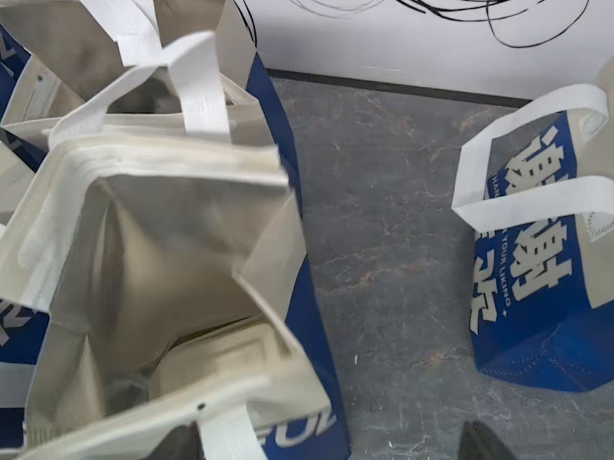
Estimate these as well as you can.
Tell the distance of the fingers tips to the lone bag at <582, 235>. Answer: Approximately 27.3 centimeters
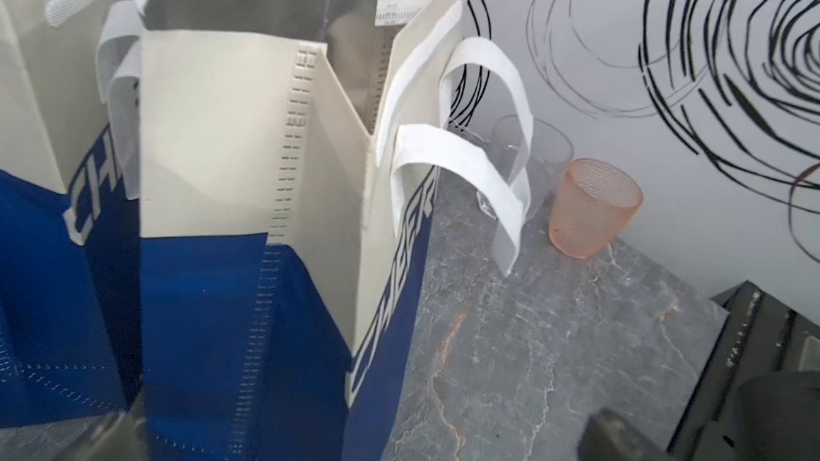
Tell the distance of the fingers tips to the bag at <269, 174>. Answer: Approximately 9.2 centimeters
